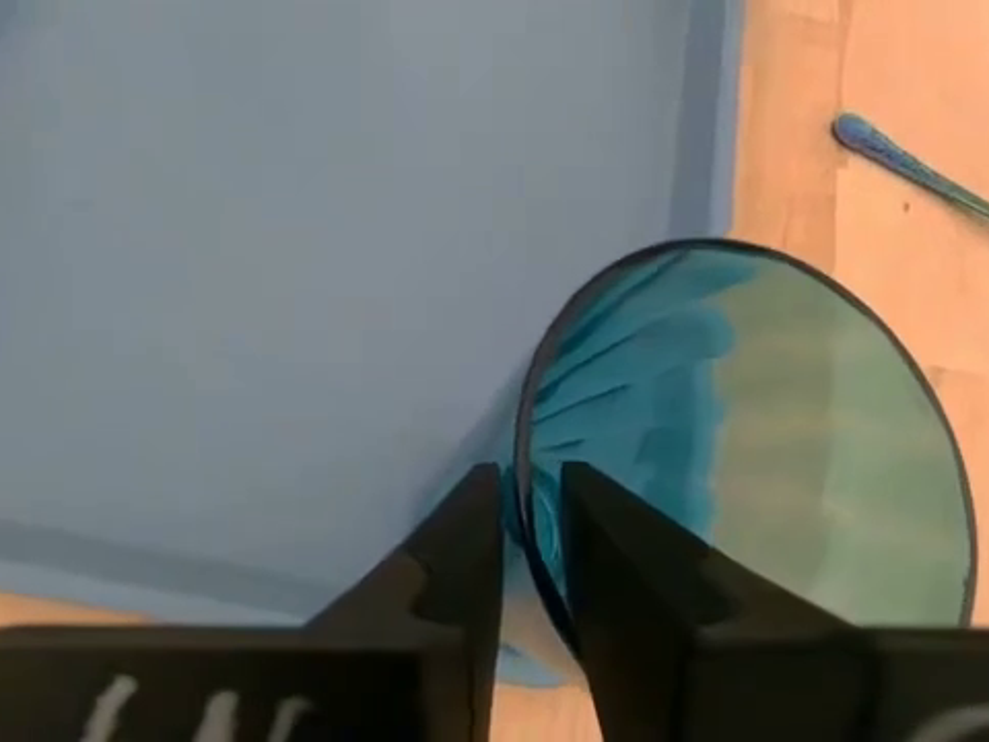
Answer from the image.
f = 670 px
how should u move the fingers to reach the point at [965, 196] (side, height, depth)
Report lengths in centimeters.
Right 23.5 cm, then up 2.3 cm, then forward 23.8 cm.
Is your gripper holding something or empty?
Holding something
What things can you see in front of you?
A blue-grey tray, a clear round dark-rimmed object, a utensil handle and a wooden surface
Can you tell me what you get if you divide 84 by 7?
Dividing 84 by 7 gives 12.
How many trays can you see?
One
